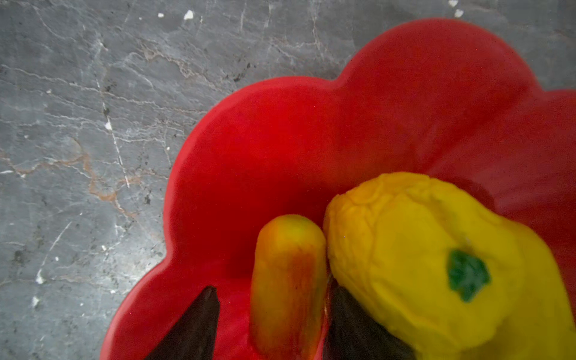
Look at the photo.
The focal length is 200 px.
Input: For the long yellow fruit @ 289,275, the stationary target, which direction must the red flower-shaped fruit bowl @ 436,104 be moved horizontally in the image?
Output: Left.
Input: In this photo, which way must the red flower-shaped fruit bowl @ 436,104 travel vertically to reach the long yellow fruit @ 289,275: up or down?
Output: Down.
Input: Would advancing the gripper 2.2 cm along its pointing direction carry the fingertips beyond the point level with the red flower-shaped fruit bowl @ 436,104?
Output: No.
